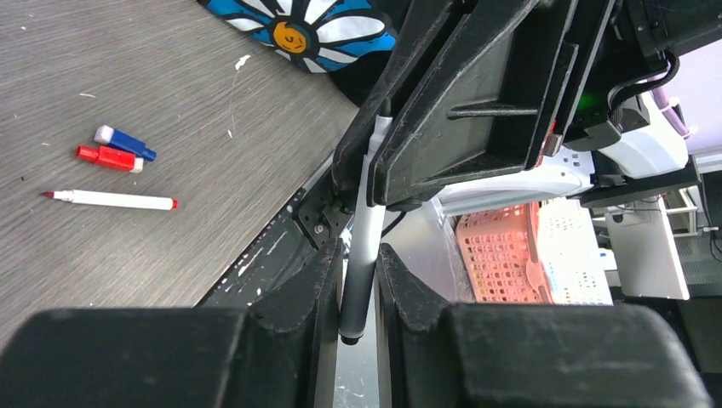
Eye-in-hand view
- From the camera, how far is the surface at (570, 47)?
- Approximately 13.1 cm.
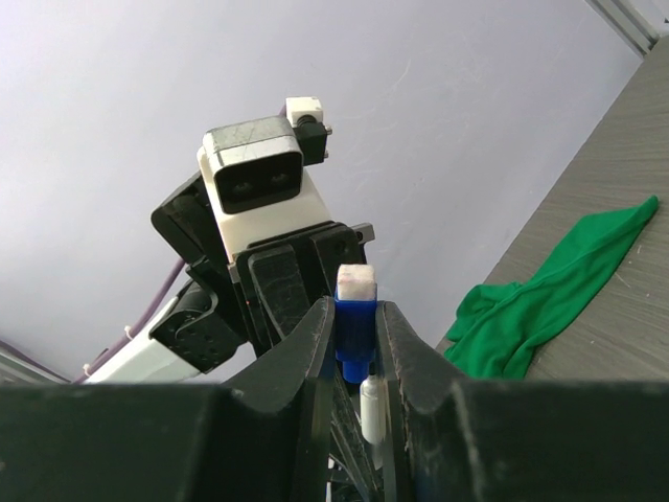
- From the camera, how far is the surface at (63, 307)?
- Approximately 70.9 cm.
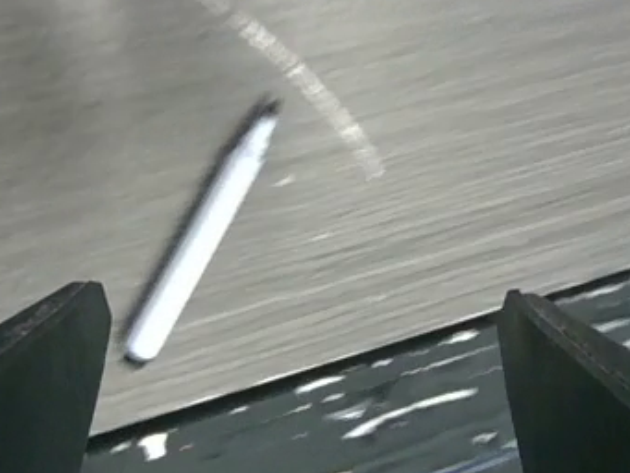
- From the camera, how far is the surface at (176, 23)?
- Approximately 21.0 cm.
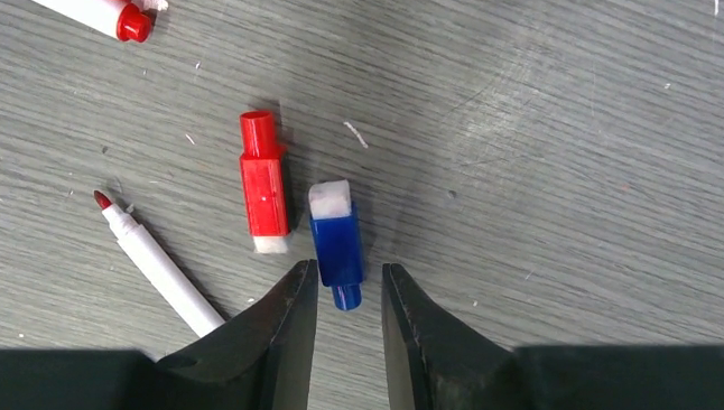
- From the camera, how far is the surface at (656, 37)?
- Approximately 12.3 cm.
